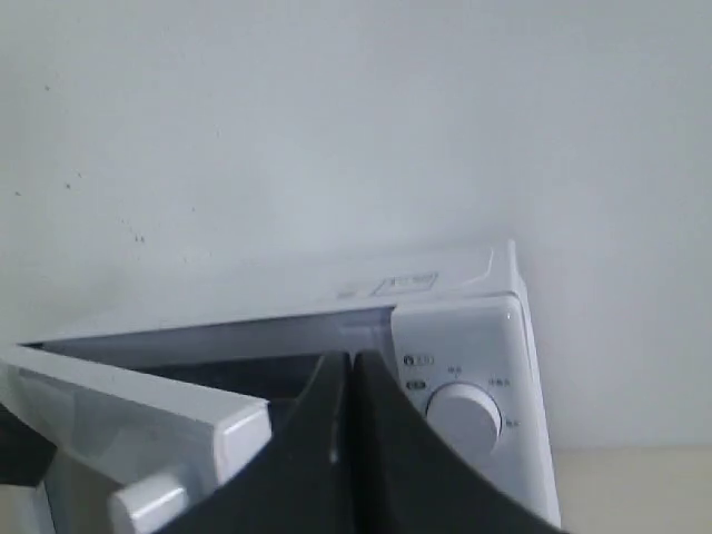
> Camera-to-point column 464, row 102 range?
62.8 centimetres
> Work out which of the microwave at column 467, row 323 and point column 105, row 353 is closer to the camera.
the microwave at column 467, row 323
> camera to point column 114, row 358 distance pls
43.6 centimetres
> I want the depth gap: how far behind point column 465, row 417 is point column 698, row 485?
23.1 centimetres
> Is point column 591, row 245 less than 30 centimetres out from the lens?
no
